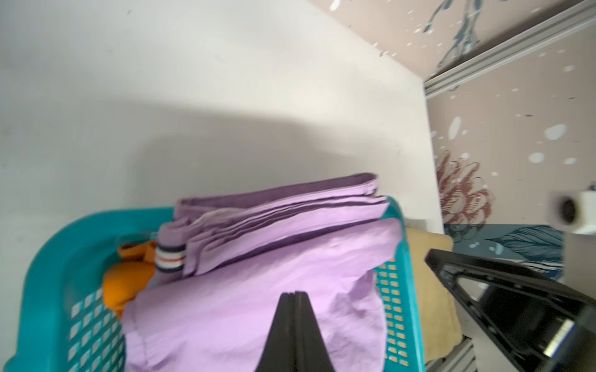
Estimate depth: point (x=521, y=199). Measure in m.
0.527 m

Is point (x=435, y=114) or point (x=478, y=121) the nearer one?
Point (x=478, y=121)

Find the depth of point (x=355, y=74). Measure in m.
0.466 m

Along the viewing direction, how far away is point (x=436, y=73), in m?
0.678 m

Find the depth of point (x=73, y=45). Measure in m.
0.205 m

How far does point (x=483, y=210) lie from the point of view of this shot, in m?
0.588 m

